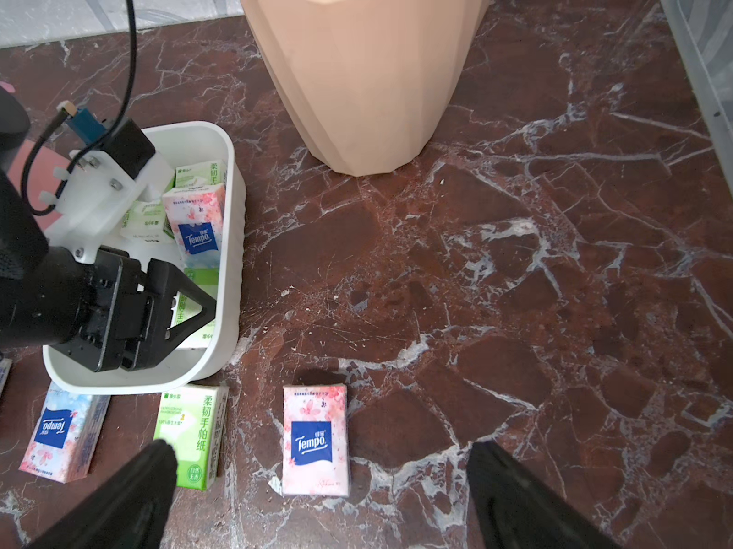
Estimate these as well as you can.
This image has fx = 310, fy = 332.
The approach depth from the fingertips to the pink floral pocket tissue packet at x=314, y=406 is about 11.8 centimetres.
Relative to the camera, the white storage box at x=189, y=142 sits at a depth of 33.2 centimetres.
The white storage box lies to the gripper's left.
The TCP must translate sideways to align with the pink floral pocket tissue packet at x=314, y=406, by 0.7 centimetres to the left.
